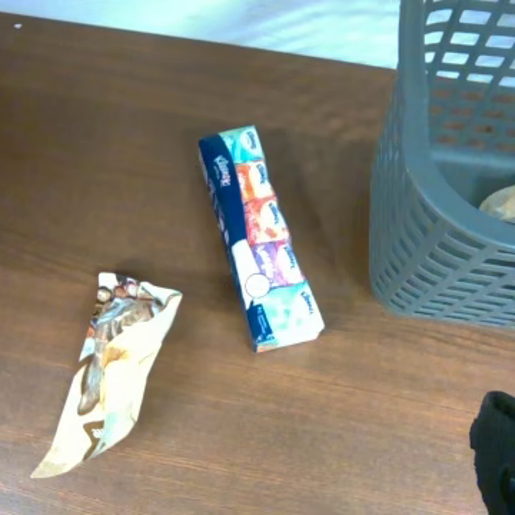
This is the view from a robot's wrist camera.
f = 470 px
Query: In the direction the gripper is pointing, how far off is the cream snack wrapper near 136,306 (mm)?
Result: That'd be 337 mm.
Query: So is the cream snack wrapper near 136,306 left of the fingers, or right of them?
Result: The cream snack wrapper near 136,306? left.
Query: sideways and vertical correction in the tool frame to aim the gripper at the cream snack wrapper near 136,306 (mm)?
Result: Go 109 mm left and 183 mm down.
